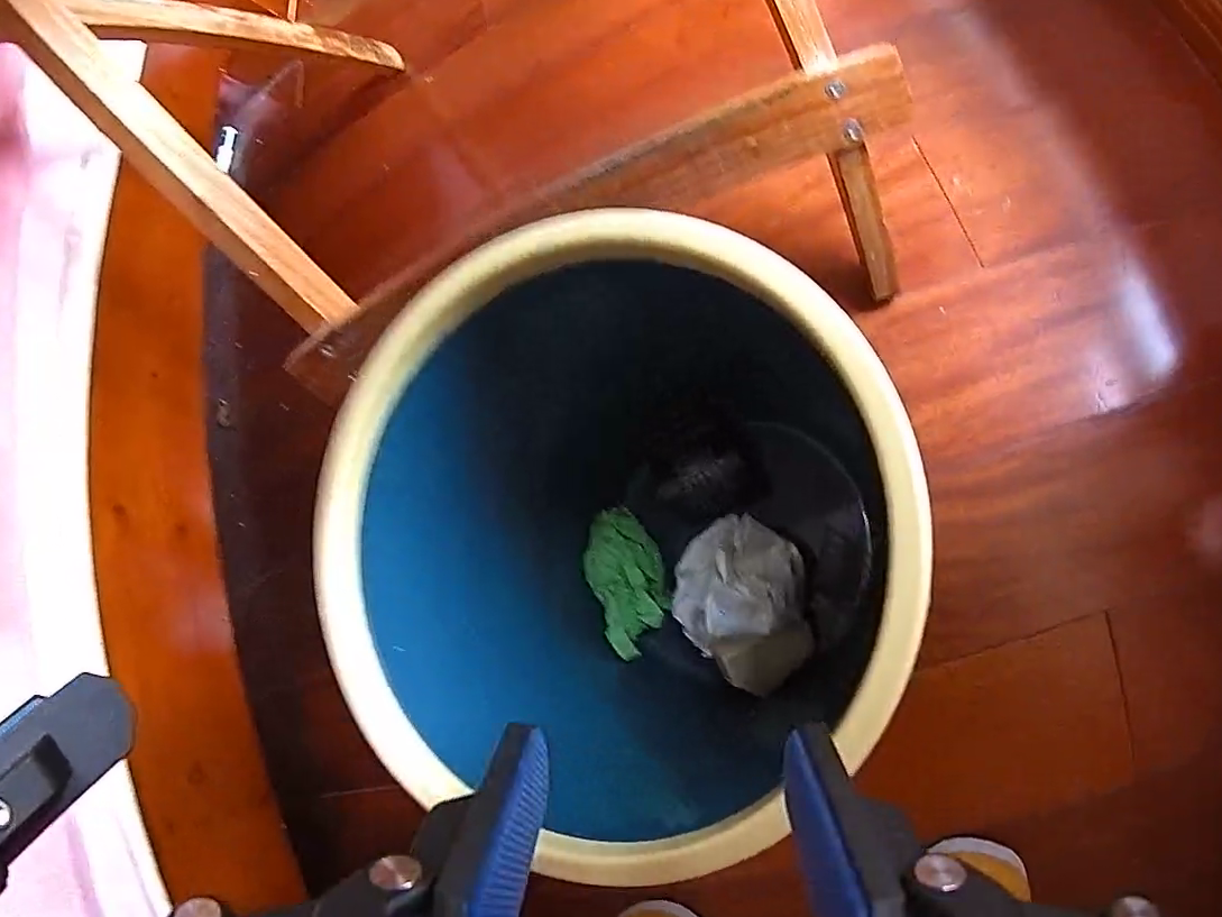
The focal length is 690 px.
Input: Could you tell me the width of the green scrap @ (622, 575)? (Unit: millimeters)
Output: about 50 millimeters
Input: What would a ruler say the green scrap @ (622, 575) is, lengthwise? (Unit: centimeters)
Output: about 8.3 centimeters
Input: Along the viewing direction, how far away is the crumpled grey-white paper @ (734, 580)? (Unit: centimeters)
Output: about 40.3 centimeters
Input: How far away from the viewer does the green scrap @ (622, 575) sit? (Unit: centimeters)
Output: about 43.6 centimeters
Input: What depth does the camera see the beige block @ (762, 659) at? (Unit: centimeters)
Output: about 40.3 centimeters
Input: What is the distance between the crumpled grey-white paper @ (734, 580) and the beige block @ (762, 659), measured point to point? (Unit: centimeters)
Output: about 5.0 centimeters
